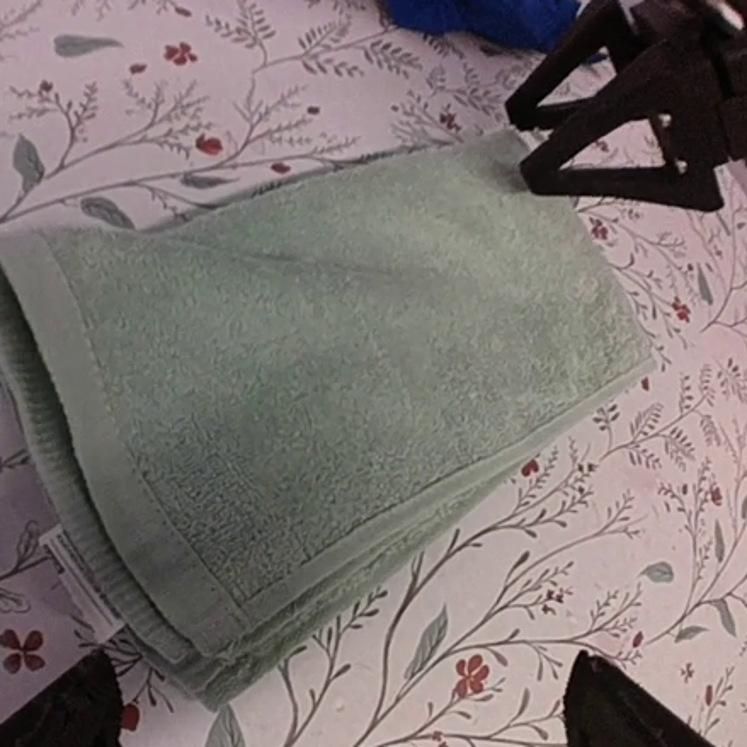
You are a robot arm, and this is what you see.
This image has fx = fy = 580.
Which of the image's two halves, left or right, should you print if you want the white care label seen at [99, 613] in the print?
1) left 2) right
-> 1
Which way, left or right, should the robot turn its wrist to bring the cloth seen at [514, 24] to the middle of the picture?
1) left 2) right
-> 2
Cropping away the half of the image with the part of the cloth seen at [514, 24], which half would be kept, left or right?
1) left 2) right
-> 1
